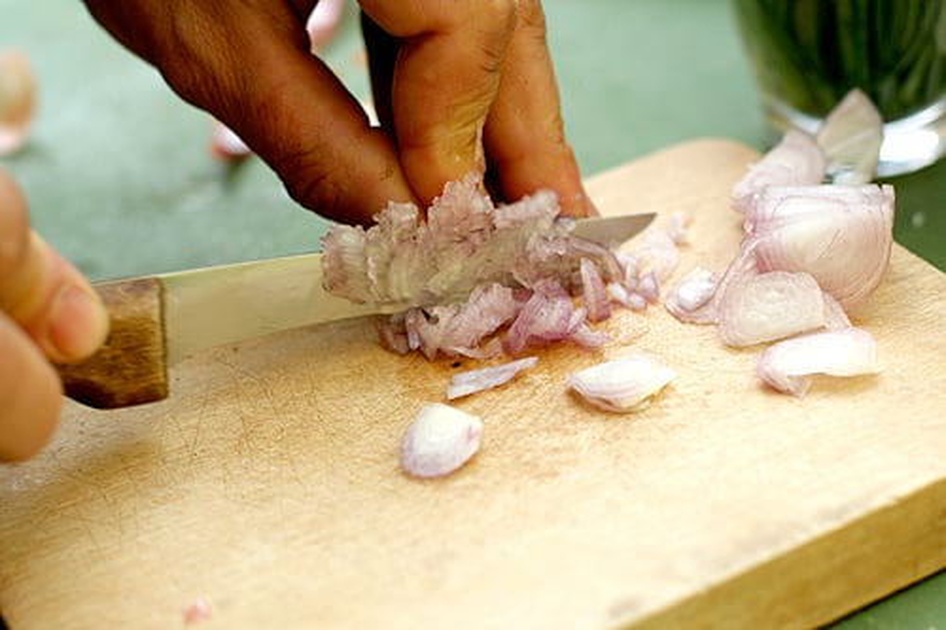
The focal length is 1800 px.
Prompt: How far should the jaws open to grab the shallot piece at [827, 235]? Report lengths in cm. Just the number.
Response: 3.2

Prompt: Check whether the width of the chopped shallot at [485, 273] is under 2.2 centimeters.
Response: No.

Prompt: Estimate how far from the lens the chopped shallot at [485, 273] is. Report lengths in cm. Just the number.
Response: 42.8

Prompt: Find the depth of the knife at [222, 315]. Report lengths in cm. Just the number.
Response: 40.9

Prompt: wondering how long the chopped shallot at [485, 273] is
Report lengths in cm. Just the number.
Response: 8.2

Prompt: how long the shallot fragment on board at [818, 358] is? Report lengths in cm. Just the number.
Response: 2.7

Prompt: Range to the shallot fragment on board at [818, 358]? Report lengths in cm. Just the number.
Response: 39.2

